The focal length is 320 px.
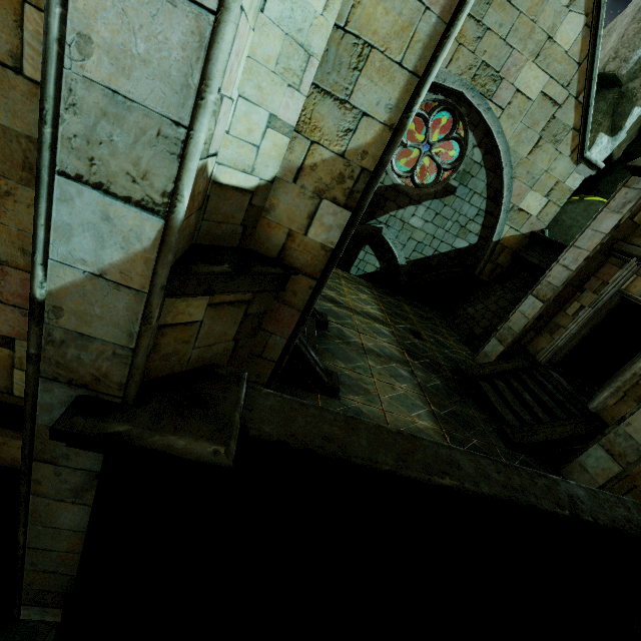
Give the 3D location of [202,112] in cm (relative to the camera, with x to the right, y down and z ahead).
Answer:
(-64, -113, 175)

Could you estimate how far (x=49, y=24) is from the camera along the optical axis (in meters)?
1.53

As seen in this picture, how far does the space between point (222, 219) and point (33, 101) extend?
1403 mm

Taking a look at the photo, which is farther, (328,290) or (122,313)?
(328,290)

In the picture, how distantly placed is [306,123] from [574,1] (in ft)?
39.6

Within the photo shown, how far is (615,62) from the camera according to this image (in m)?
13.8

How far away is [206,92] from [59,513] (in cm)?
439

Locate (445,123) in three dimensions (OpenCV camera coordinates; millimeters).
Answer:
(6097, -9624, 15672)

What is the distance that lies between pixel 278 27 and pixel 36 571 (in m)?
6.48

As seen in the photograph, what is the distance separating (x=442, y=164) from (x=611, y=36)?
1208 centimetres

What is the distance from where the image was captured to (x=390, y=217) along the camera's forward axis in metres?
11.9

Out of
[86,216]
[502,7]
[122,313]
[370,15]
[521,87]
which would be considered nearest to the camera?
[86,216]

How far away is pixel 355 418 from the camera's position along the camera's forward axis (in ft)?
13.5

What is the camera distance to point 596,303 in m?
8.27

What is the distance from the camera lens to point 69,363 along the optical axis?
8.32 ft

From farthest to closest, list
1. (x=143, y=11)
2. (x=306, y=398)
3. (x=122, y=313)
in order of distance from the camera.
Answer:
(x=306, y=398) → (x=122, y=313) → (x=143, y=11)

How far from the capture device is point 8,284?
271 cm

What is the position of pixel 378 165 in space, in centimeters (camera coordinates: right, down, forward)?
(55, -148, 307)

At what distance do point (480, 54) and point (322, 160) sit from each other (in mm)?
10317

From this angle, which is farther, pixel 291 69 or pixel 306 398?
pixel 306 398

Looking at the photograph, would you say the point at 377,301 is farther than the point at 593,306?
Yes

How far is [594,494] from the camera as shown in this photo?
5227mm

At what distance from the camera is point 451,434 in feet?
21.6
